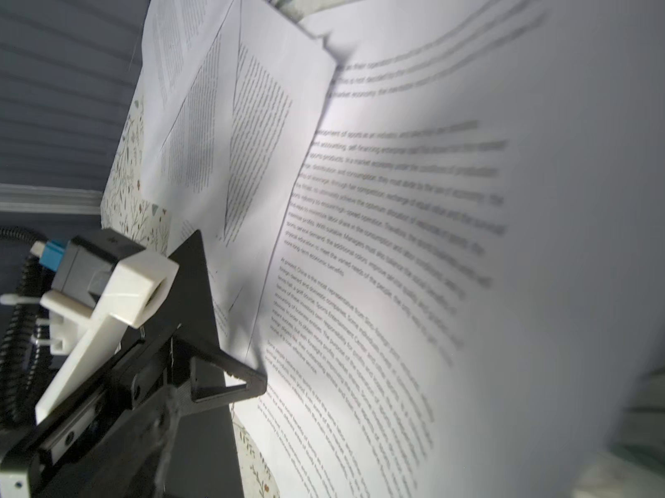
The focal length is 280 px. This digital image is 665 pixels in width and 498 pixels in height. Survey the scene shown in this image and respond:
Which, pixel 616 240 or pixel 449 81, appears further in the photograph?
pixel 449 81

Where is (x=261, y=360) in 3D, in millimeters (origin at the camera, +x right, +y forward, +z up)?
(-59, 222, -84)

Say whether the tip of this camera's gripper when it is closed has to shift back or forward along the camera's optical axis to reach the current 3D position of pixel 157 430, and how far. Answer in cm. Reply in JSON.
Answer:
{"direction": "back", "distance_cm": 2.1}

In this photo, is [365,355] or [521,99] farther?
[365,355]

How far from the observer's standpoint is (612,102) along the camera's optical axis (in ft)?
0.30

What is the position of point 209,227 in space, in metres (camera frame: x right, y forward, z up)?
(-0.127, 0.274, 0.021)

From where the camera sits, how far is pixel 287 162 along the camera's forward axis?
19.0 centimetres

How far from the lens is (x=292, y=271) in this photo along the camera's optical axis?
0.19 metres

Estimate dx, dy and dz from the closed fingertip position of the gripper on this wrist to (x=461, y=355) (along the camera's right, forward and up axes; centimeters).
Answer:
(6.4, 2.9, 0.7)

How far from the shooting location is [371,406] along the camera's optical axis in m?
0.15

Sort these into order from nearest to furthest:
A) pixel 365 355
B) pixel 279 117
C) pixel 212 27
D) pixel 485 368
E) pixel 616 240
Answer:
pixel 616 240 < pixel 485 368 < pixel 365 355 < pixel 279 117 < pixel 212 27

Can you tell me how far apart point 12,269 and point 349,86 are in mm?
907

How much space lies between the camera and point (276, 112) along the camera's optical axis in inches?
7.71

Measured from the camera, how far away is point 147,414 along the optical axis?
0.263 ft

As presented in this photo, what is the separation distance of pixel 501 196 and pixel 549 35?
5.1 centimetres

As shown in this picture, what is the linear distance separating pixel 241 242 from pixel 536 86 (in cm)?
20.4

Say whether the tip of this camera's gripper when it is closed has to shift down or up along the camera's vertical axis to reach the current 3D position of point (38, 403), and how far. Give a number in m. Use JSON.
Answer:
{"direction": "down", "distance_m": 0.024}

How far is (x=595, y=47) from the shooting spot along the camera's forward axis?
94 mm

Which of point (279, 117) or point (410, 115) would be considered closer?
point (410, 115)

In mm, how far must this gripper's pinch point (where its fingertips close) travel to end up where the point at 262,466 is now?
183

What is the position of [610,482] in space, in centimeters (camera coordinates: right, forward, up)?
(8.5, 9.8, -6.7)

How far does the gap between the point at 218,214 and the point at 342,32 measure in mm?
175

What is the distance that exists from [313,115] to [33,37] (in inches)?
20.45

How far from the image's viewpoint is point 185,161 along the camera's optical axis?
0.31 m

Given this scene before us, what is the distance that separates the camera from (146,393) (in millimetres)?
172

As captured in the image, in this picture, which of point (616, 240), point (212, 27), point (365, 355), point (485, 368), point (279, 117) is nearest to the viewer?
point (616, 240)

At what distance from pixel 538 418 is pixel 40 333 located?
238 millimetres
